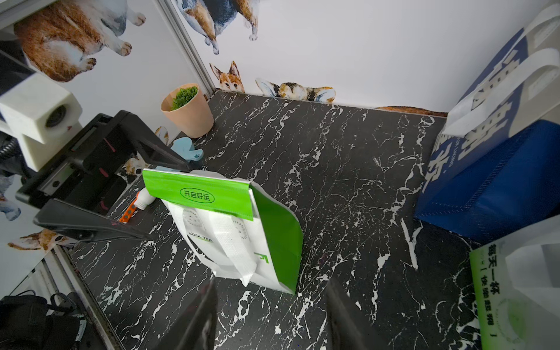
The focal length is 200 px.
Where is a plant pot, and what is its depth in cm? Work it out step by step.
Location: (193, 119)
Opposite edges: (175, 89), (199, 136)
Size in pixels = √((199 - 175)² + (136 - 89)²) = 53 px
Physical size ≈ 16.6 cm
Distance = focal length × physical size / size in pixels = 200 × 16.6 / 53 = 62.6 cm
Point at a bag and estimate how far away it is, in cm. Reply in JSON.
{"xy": [243, 230], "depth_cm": 18.1}
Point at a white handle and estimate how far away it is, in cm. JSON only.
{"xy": [453, 128], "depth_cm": 25.8}
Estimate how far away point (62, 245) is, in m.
0.586
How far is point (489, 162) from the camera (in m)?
0.217
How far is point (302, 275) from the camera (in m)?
0.344
